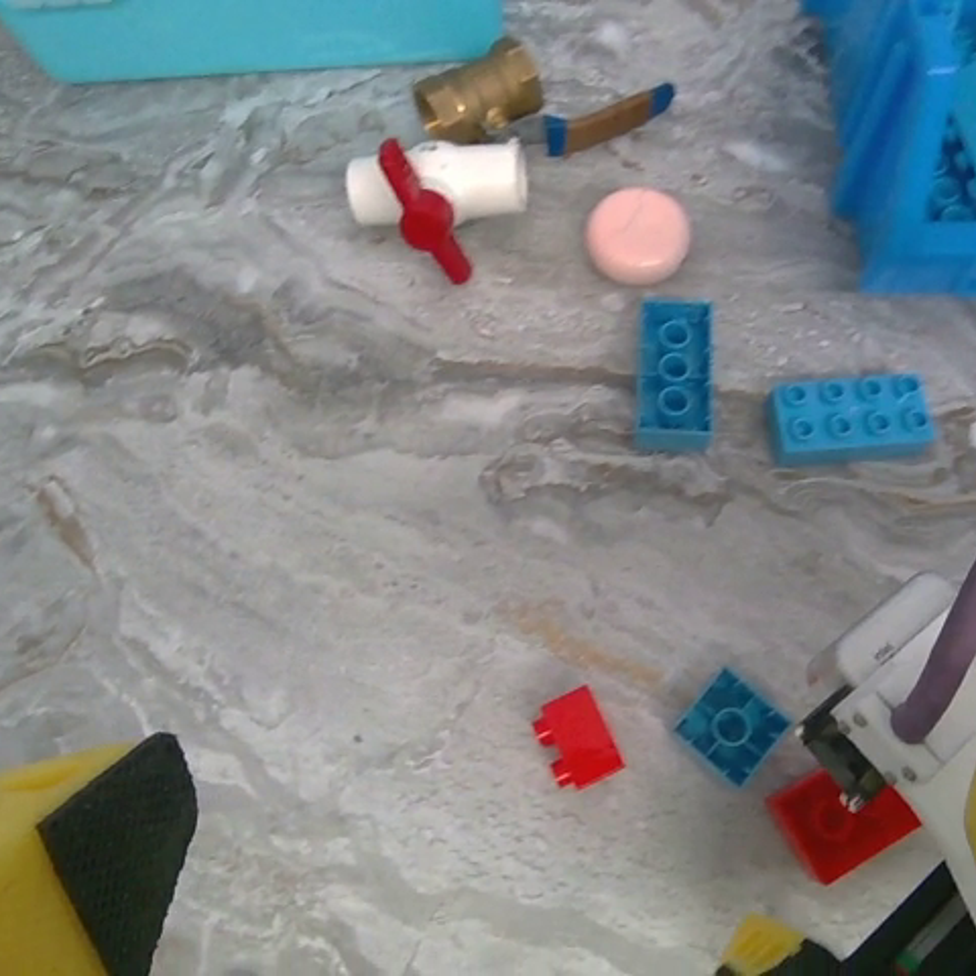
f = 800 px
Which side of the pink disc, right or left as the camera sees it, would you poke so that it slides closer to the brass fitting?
right

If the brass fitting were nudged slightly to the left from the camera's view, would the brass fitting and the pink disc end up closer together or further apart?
further apart

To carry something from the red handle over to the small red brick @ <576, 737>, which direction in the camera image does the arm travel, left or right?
right

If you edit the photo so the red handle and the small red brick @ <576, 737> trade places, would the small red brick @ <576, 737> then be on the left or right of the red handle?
left

